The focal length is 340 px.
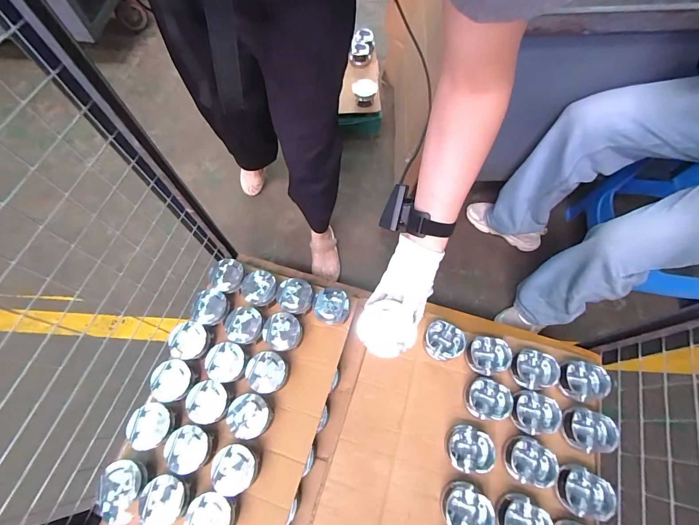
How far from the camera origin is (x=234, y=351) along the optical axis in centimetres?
74.6

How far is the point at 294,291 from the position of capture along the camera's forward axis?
793 mm

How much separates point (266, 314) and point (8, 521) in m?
0.532

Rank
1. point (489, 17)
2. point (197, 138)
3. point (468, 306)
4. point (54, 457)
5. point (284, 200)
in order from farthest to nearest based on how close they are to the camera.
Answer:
point (197, 138), point (284, 200), point (468, 306), point (54, 457), point (489, 17)

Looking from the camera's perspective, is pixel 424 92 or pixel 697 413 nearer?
pixel 697 413

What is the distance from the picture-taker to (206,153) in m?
1.374

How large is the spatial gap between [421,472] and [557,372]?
1.133 feet

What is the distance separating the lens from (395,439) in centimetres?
69.3

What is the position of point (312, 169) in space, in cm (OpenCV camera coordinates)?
(-8.1, -20.6, 74.4)

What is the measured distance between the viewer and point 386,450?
0.685m

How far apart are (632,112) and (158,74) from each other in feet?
6.098

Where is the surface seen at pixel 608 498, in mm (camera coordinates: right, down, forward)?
(462, 421, 599)

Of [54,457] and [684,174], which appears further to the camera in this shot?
[684,174]

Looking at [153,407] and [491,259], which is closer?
[153,407]

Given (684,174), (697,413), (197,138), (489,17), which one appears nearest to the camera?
(489,17)

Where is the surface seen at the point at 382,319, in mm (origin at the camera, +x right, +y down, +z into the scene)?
(52, 87, 518)

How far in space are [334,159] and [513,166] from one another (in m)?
0.522

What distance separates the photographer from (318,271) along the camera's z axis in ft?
3.632

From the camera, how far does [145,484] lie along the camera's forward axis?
25.31 inches

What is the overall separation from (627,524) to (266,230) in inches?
45.88

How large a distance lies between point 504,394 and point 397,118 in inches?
45.35

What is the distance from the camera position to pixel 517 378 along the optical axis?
2.313 ft

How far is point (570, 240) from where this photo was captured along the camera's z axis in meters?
1.142
